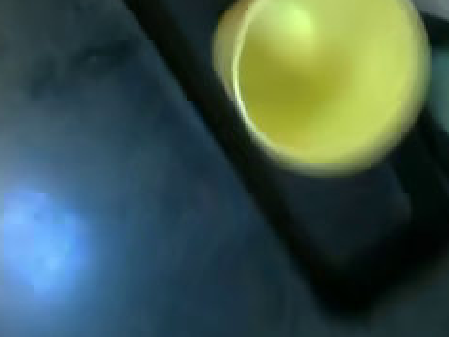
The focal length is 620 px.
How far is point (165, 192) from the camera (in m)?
0.312
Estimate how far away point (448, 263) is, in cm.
36.8
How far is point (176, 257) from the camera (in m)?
0.320
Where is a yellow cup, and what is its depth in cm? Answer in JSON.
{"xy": [321, 52], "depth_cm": 27.0}
